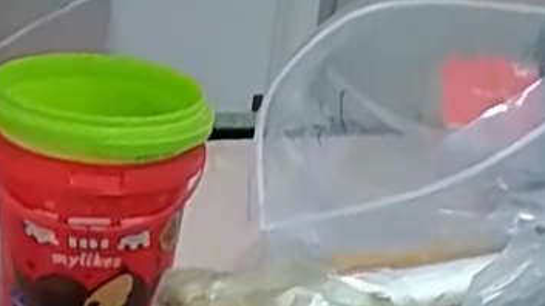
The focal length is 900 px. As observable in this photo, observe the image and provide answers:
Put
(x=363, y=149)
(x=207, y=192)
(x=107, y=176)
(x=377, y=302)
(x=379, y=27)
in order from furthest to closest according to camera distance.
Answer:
(x=207, y=192)
(x=363, y=149)
(x=379, y=27)
(x=107, y=176)
(x=377, y=302)

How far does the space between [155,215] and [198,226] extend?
416mm

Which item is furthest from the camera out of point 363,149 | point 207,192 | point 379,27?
point 207,192

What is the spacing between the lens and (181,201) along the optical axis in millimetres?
549

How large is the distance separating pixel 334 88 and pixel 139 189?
14.8 centimetres

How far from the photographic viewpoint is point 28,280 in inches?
21.43

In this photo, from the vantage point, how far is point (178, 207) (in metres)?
0.548

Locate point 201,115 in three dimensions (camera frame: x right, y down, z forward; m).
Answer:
(-0.042, -0.022, 0.537)

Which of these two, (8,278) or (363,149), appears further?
(363,149)

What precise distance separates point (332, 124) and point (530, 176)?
18.8 cm

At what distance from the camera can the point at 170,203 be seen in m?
0.538

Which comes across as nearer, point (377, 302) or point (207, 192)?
point (377, 302)

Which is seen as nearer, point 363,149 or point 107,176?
point 107,176

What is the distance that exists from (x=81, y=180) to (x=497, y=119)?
228 mm

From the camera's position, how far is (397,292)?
35.0cm

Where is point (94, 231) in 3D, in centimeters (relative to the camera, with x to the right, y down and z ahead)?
(-10.3, 4.5, 52.0)

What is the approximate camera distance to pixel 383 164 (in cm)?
68.1

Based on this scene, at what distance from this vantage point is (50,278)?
54.0 centimetres

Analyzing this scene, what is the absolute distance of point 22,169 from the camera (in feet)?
1.702

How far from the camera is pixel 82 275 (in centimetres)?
53.2

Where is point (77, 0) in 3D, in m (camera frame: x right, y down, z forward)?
(-0.273, -0.213, 1.272)
